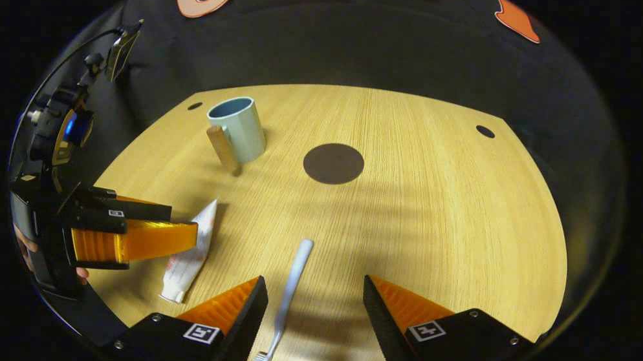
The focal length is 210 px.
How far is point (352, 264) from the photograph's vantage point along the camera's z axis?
0.610 feet

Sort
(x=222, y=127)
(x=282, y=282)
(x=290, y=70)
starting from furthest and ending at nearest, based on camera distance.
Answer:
(x=290, y=70) → (x=222, y=127) → (x=282, y=282)

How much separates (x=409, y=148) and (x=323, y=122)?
0.541ft

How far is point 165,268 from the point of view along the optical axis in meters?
0.168

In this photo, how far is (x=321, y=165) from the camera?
286mm

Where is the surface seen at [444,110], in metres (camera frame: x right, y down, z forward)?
(0.307, -0.204, 0.424)

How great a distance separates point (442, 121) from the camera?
0.378 meters

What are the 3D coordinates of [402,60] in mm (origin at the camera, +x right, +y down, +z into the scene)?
(214, -359, 422)

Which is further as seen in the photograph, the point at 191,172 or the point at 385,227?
the point at 191,172

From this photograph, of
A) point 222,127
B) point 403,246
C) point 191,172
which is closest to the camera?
point 403,246

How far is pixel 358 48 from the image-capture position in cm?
43.3

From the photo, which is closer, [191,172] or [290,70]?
[191,172]

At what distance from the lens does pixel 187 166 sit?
310 mm

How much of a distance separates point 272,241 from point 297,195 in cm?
7.3

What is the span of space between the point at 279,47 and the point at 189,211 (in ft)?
1.803

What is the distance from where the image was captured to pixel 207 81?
0.596 meters

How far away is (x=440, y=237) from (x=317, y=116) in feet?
1.052

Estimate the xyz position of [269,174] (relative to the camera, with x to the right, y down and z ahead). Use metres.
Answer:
(-0.072, -0.011, 0.281)

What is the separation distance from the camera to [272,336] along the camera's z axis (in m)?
0.132

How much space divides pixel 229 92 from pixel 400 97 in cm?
51.6

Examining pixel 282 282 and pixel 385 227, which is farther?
pixel 385 227

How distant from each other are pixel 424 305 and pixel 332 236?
0.436 feet

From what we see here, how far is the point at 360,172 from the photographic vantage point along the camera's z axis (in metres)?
0.274
